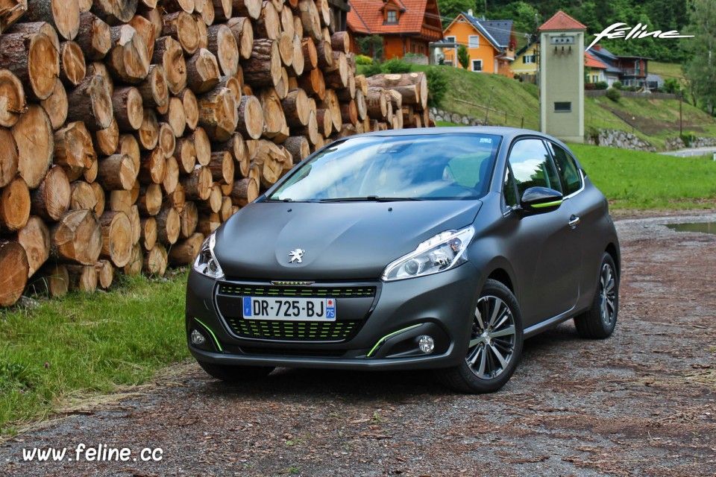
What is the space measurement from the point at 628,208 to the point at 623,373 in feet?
49.9

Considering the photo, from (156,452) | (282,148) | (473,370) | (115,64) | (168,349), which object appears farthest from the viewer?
(282,148)

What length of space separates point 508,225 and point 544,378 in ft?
3.05

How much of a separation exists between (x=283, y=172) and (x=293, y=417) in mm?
6962

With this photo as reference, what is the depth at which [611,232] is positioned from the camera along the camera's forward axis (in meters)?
7.20

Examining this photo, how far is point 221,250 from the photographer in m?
5.16

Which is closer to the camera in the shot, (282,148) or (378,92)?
(282,148)

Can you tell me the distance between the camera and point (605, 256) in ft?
23.1

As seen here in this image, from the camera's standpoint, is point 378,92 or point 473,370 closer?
point 473,370

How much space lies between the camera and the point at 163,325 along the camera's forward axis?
6.61 meters

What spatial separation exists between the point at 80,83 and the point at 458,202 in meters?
3.51

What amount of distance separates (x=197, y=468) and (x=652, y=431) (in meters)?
2.08

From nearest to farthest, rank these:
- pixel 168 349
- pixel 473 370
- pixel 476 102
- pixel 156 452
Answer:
1. pixel 156 452
2. pixel 473 370
3. pixel 168 349
4. pixel 476 102

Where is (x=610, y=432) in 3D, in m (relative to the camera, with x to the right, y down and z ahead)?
(1.16, 0.89, 4.33)

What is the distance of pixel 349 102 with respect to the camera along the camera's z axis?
13.7m

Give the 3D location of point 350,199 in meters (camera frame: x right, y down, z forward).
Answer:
(-0.05, -0.24, 5.72)

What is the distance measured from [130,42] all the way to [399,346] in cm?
428

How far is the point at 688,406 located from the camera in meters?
4.83

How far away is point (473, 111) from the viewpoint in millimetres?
62875

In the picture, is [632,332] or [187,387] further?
[632,332]

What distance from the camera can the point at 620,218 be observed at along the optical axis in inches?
716

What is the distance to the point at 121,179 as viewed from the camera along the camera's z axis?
7.77m

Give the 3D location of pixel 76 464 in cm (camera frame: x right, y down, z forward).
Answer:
(-118, 95, 395)
